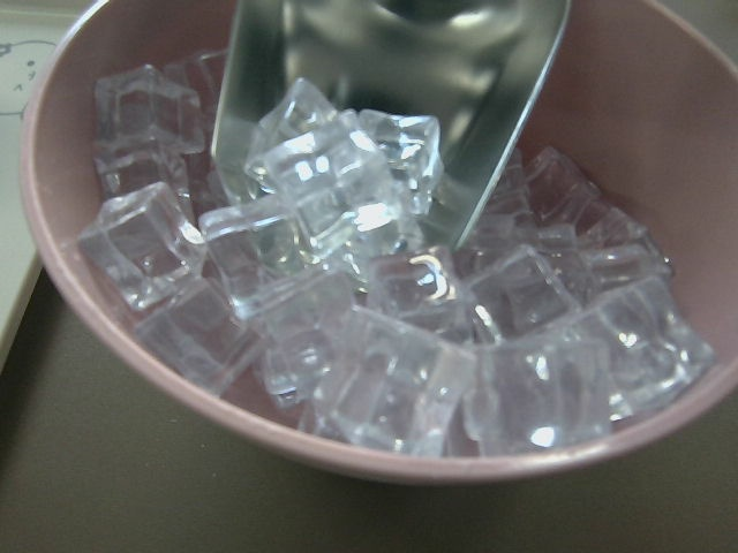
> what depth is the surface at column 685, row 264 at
7.0in
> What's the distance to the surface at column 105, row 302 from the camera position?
4.8in
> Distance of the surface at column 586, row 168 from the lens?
8.5in
